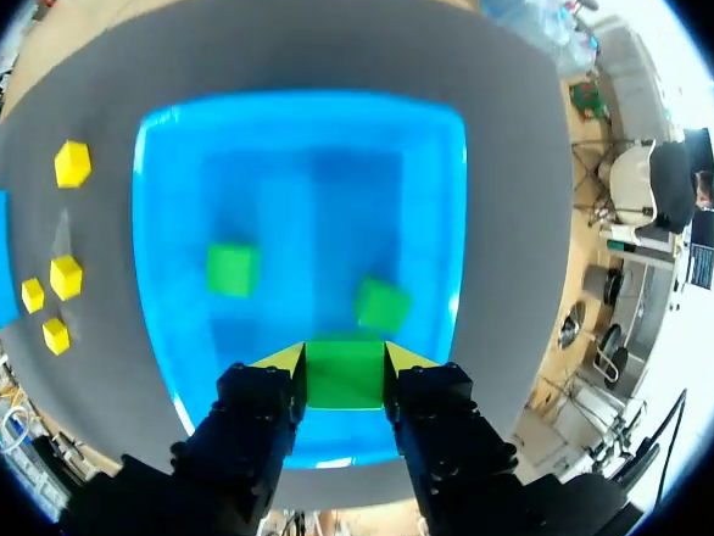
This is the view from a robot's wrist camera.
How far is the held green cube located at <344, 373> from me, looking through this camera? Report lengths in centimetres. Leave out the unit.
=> 11.0
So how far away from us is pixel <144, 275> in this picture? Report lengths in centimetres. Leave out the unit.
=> 10.2
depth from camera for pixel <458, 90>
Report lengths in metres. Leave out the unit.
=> 0.170
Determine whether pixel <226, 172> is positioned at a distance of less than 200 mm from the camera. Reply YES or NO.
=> YES
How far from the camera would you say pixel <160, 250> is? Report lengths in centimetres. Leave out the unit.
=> 11.4
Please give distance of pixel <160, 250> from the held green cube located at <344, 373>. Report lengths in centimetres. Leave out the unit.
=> 11.9
